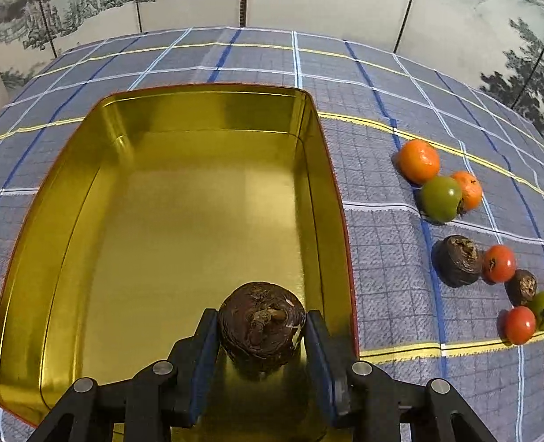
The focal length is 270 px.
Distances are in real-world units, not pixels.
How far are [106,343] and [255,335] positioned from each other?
0.097m

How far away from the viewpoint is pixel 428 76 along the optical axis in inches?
16.39

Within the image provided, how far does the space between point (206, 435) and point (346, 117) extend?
0.296 metres

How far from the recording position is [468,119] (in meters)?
0.337

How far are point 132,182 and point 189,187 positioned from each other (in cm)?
4.9

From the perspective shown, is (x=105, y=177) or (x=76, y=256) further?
(x=105, y=177)

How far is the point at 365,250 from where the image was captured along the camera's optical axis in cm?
17.5

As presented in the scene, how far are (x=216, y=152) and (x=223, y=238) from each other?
8.2cm

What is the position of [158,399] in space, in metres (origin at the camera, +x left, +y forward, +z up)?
(0.030, 0.056, -0.047)

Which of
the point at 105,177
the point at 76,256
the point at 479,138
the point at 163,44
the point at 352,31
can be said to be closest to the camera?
the point at 76,256

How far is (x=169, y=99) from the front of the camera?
196 millimetres

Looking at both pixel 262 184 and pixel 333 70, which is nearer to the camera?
pixel 262 184

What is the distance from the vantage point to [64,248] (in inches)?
5.81

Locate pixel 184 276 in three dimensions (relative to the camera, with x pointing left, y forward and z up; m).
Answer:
(0.053, 0.154, -0.033)

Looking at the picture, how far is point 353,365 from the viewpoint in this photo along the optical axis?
0.074m

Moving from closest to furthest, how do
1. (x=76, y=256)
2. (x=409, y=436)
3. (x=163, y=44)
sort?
(x=409, y=436) → (x=76, y=256) → (x=163, y=44)

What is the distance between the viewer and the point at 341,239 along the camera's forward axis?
124 millimetres

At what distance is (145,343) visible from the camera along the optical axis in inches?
5.07

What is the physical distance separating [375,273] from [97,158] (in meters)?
0.229

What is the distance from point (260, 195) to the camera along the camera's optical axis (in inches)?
7.65

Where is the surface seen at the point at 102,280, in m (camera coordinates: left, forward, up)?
(0.108, 0.145, -0.036)

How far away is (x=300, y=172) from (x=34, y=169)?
268 millimetres
